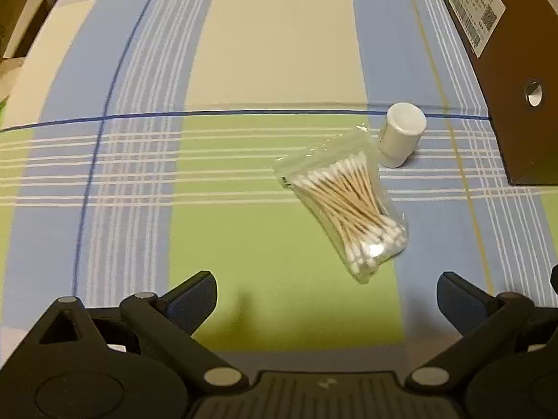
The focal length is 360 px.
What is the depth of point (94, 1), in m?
0.295
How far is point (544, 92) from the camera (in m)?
0.215
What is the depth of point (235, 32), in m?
0.294
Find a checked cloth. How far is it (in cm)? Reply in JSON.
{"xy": [261, 44], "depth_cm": 29.1}
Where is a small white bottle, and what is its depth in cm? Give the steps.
Pixel: (401, 134)
Endpoints: (382, 129), (418, 142)
Size in the image = sqrt((418 - 382)^2 + (142 - 129)^2) = 38 px
Physical size ≈ 2.5 cm
Depth = focal length * physical size / size in the image = 360 * 2.5 / 38 = 23.7 cm
